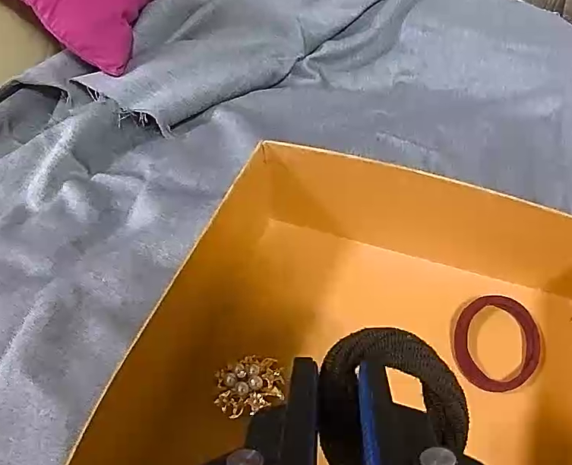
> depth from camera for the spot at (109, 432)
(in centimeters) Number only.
16.2
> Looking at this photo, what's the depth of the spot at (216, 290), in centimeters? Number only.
23.2
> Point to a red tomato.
not in frame
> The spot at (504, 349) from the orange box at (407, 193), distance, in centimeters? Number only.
9.6
